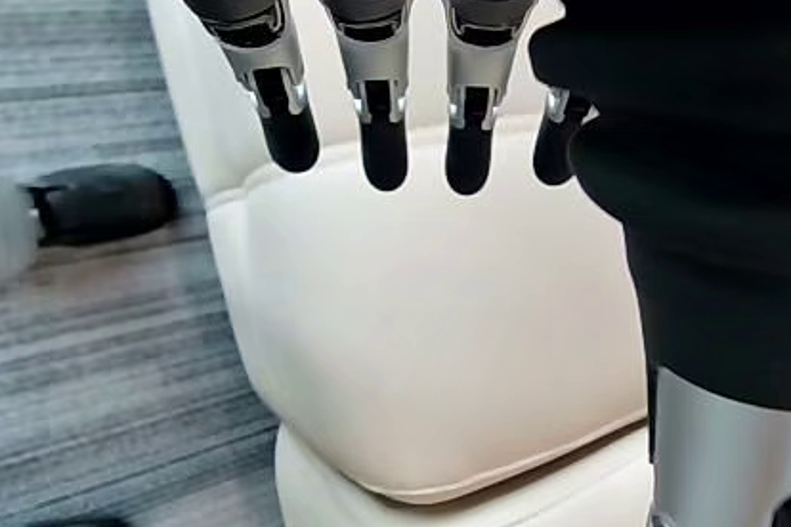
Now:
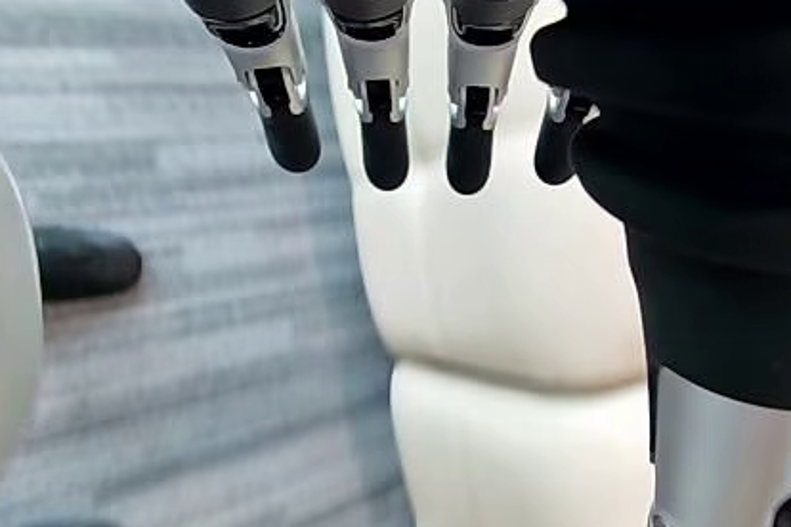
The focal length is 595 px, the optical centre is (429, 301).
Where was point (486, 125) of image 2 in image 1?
on the gripper
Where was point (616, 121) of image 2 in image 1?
on the gripper
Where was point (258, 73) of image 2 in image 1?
on the gripper
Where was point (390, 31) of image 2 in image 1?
on the gripper
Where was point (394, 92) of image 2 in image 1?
on the gripper
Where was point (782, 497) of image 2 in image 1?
on the gripper
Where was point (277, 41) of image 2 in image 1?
on the gripper
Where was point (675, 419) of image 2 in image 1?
on the gripper
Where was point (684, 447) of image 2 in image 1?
on the gripper
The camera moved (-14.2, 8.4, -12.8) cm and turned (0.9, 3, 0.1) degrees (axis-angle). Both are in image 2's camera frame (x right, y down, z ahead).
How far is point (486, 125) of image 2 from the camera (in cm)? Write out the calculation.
In image 1: it moves with the camera, so can't triangulate
Depth by eye ≈ 16.7 cm
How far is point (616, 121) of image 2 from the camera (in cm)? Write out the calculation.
In image 1: it moves with the camera, so can't triangulate
Depth by eye ≈ 6.2 cm
